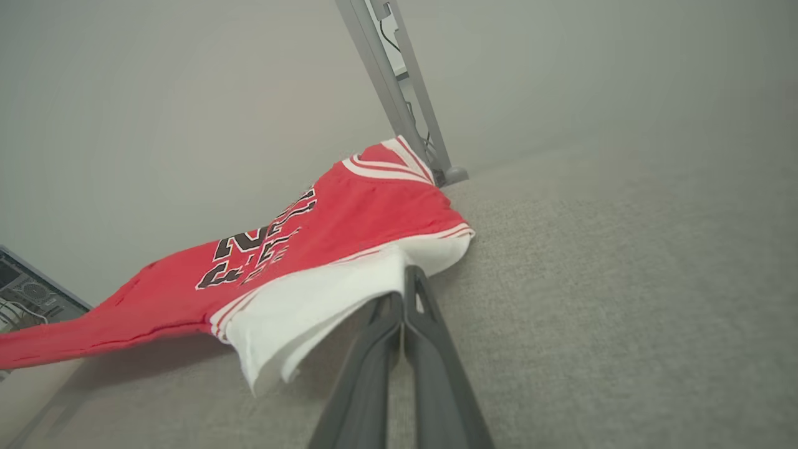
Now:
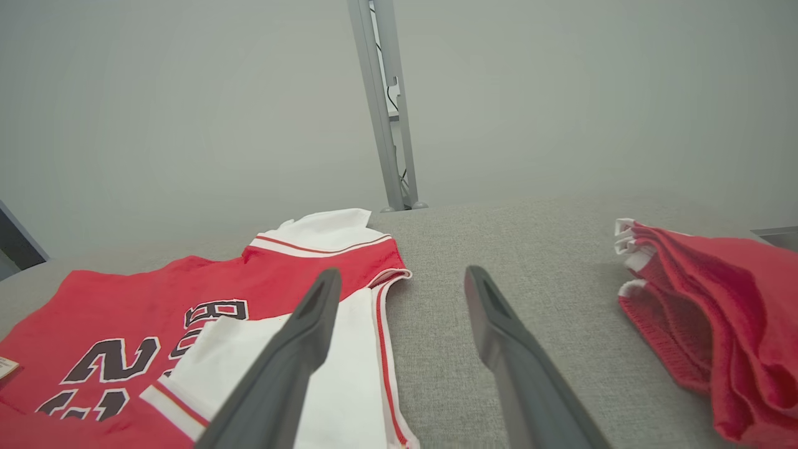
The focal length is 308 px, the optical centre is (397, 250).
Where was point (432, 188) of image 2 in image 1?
[467, 145]
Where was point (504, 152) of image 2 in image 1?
[560, 70]
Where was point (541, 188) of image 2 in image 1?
[621, 109]
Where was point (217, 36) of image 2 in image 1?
[158, 22]
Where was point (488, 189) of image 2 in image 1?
[544, 129]
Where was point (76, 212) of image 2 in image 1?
[101, 259]
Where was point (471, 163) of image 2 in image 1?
[514, 98]
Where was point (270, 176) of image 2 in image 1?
[270, 177]
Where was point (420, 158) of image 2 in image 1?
[443, 109]
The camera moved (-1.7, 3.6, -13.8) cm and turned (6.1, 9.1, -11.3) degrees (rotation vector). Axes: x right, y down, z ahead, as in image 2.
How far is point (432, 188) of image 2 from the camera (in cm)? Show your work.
Same point in image 1: (467, 145)
Lens distortion: small
With the camera's turn undone = (467, 145) rotated by (-6.1, -9.1, 11.3) degrees = (431, 193)
Shift in y = 193 - 188 = 5 px, too small to triangulate
Estimated depth ≈ 69.6 cm
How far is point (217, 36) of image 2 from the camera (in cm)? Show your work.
Same point in image 1: (158, 22)
Lens distortion: too large to triangulate
Estimated depth ≈ 54.8 cm
